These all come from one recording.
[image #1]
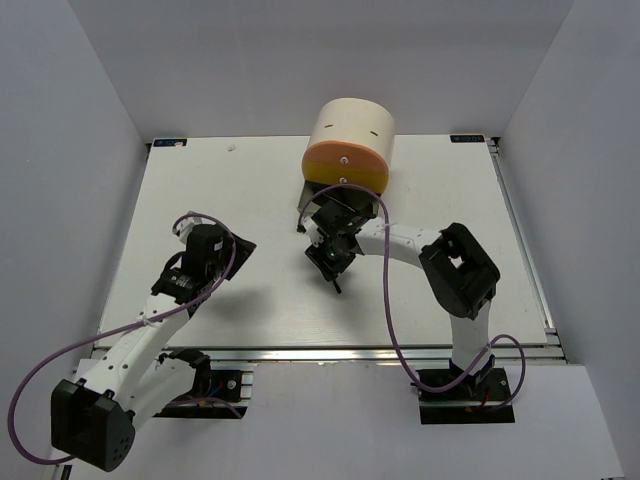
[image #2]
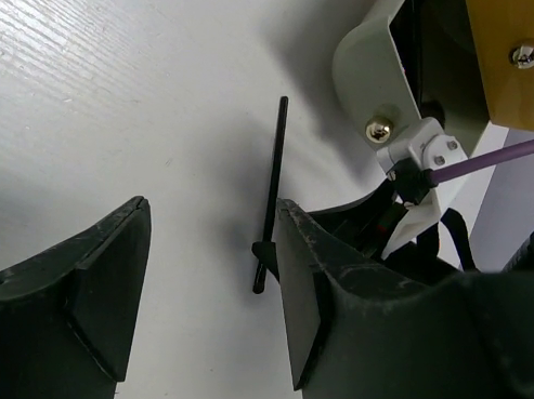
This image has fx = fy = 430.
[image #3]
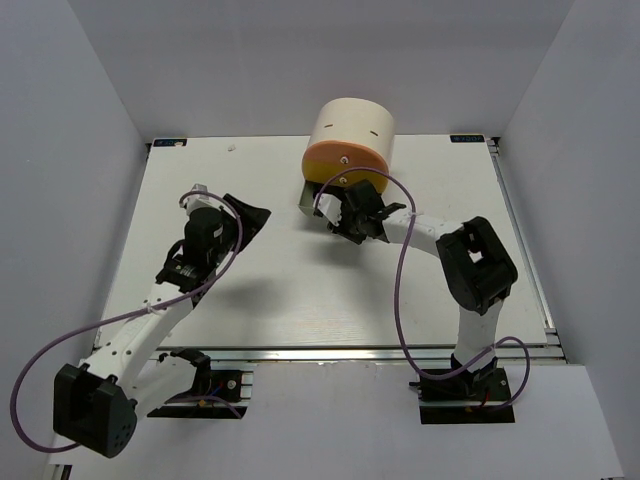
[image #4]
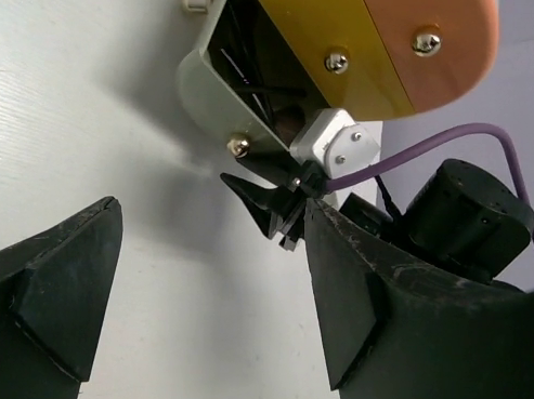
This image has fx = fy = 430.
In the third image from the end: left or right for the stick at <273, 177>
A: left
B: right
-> B
